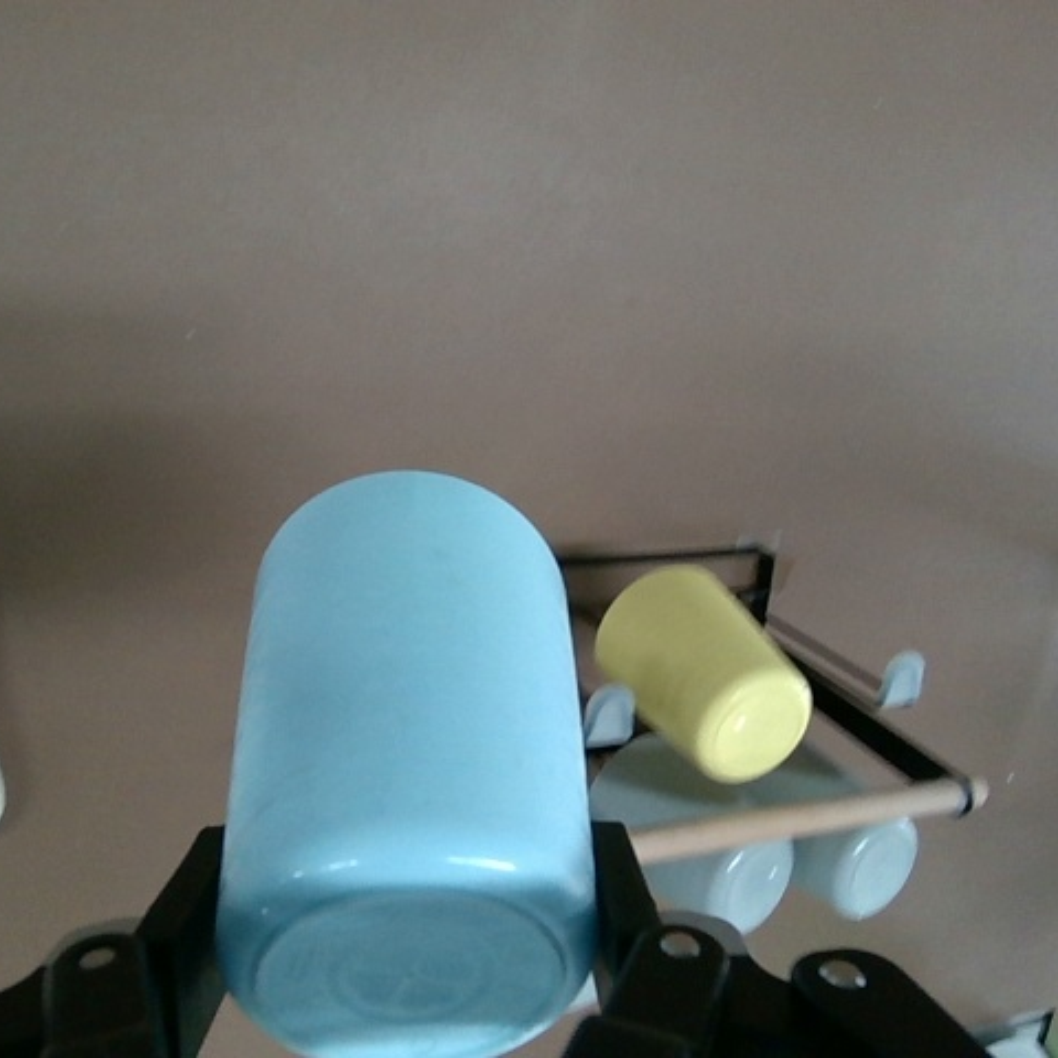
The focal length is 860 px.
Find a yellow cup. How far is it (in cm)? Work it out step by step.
Pixel: (710, 682)
Opposite edges: (628, 589), (779, 761)
Size in pixels = √((779 − 628)² + (761 − 589)²) = 229 px
True size ≈ 10.1 cm
Distance = focal length × true size ÷ size in pixels = 860 × 10.1 ÷ 229 = 37.9 cm
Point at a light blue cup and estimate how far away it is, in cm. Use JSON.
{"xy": [406, 902], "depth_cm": 11.2}
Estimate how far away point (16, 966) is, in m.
0.468
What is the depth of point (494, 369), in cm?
44.8
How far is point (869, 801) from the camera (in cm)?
37.6
